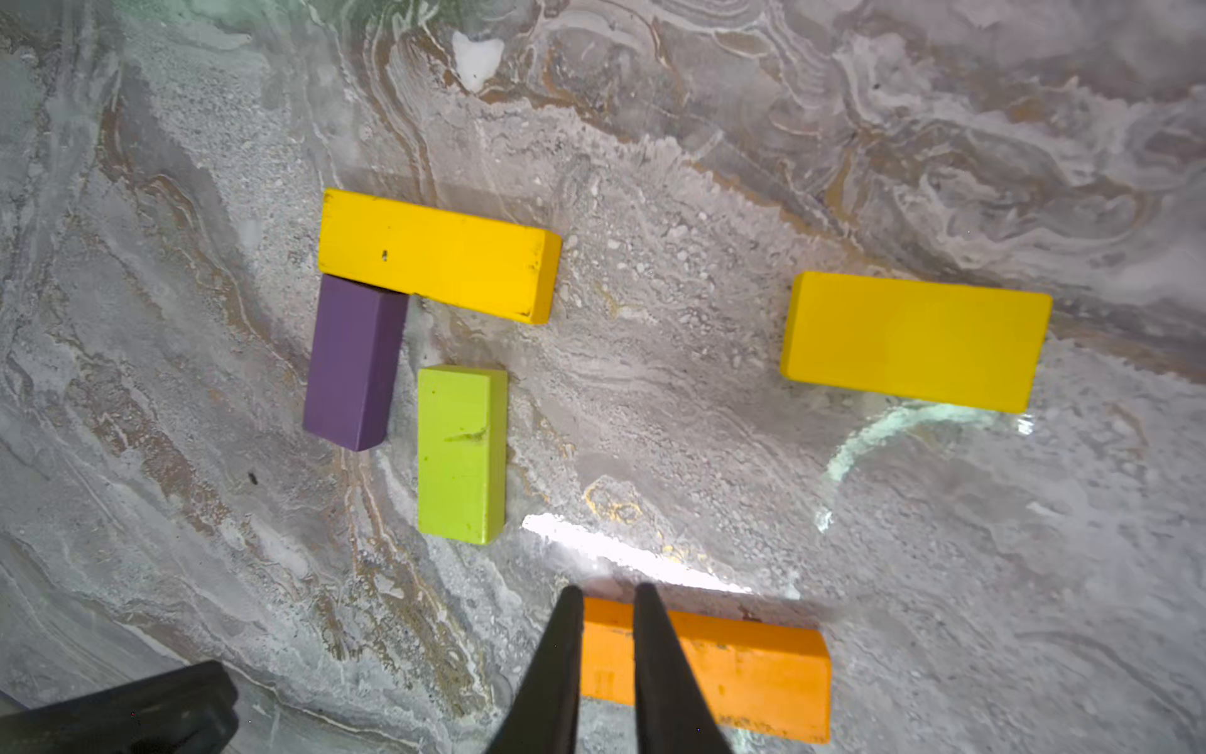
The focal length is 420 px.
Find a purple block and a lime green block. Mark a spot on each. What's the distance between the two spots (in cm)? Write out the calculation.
Purple block: at (362, 312), depth ~ 15.9 cm
Lime green block: at (462, 396), depth ~ 15.2 cm
Offset in the image plane ~ 4.9 cm
Depth offset = 15.9 - 15.2 = 0.7 cm
Straight-line distance = sqrt(offset in the image plane**2 + depth offset**2) = sqrt(4.9**2 + 0.7**2) = 4.9 cm
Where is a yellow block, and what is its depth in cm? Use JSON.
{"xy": [475, 262], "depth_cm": 14.5}
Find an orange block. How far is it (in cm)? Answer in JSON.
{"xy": [764, 671], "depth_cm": 13.8}
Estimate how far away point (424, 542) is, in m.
0.182
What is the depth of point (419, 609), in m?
0.186
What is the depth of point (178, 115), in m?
0.190
